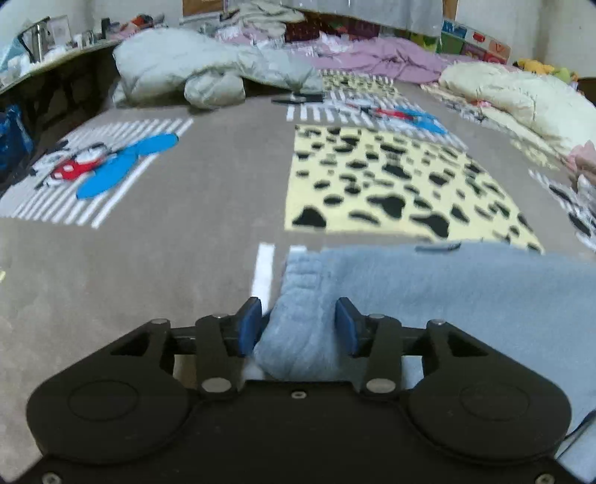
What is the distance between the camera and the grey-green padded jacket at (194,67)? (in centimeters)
42.7cm
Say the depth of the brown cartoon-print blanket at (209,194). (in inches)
10.4in
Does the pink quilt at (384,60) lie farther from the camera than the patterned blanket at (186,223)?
yes
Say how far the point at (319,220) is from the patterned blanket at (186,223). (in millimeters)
117mm
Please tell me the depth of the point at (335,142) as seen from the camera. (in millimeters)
378mm
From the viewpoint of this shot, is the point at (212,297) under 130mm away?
no
